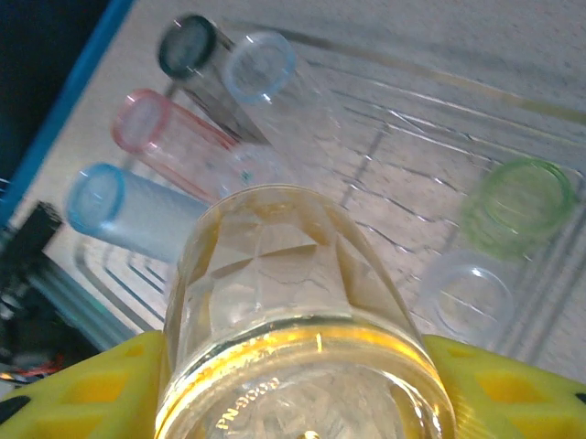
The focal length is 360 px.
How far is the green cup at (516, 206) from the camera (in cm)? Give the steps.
Real size: about 5.8 cm
Edges: (486, 176), (549, 239)
Size in the image = sqrt((549 - 486)^2 + (239 - 176)^2) = 89 px
Distance from the camera = focal length * real size / size in the image = 360 * 5.8 / 89 = 23.5 cm
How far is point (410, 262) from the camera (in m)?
0.36
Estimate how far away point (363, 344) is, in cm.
7.3
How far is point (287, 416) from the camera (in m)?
0.08
